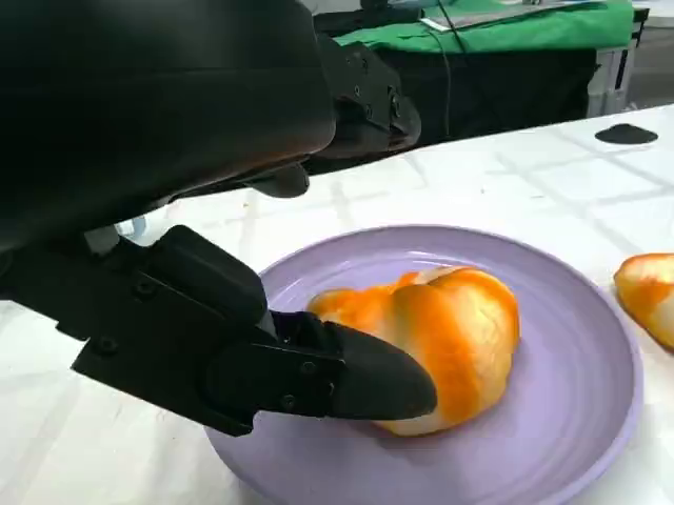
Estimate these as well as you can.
- the bread located at 448,341 camera distance: 16.2 centimeters
- distance from camera to the point at 634,165: 38.3 centimeters
- the point at 572,135 observed depth: 47.4 centimeters
- camera depth of the point at 103,418: 21.2 centimeters
- less depth (the point at 272,359 vs the point at 55,432): The point at 272,359
- estimated depth of the point at 417,201: 38.0 centimeters
- camera-to-point at 647,264 distance: 21.4 centimeters
